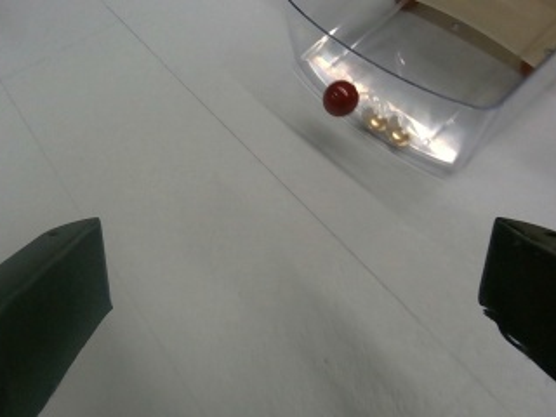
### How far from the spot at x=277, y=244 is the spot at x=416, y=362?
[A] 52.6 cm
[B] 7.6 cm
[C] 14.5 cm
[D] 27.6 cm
B

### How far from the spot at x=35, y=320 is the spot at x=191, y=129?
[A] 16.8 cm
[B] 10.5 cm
A

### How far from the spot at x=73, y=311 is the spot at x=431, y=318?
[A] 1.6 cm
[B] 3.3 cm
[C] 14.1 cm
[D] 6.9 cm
C

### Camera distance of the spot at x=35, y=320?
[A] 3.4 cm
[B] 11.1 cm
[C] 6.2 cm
C

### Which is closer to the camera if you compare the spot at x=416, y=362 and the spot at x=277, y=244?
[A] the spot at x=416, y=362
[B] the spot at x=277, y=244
A

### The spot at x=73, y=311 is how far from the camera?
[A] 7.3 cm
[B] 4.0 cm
A

